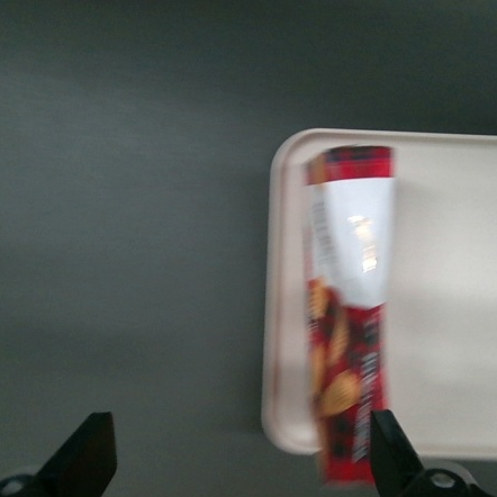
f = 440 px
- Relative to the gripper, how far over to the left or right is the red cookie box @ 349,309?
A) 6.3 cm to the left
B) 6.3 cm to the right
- B
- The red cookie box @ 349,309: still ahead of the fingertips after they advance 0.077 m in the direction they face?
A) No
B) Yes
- B
